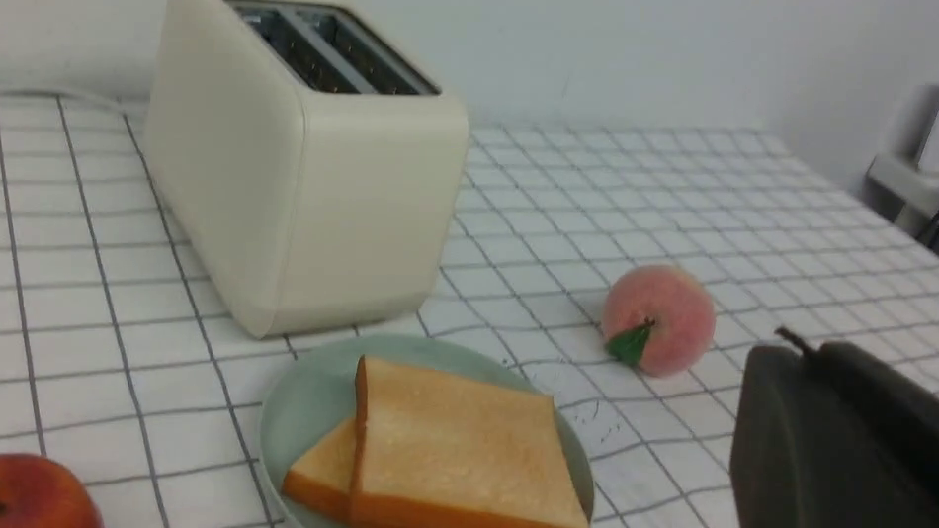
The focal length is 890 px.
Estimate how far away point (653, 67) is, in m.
0.98
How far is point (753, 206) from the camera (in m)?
0.95
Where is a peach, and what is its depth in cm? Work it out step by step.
Location: (659, 307)
Edge pixels: (607, 293), (709, 344)
Apparent span = √((709 - 607)² + (344 - 293)²) = 114 px
Real span ≈ 7.5 cm
Distance from the camera = focal length · real span / apparent span = 890 · 7.5 / 114 = 58.6 cm
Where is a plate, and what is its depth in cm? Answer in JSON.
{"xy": [307, 405], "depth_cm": 50.5}
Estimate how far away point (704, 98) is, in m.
1.03
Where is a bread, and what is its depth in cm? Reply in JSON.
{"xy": [462, 467], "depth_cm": 43.4}
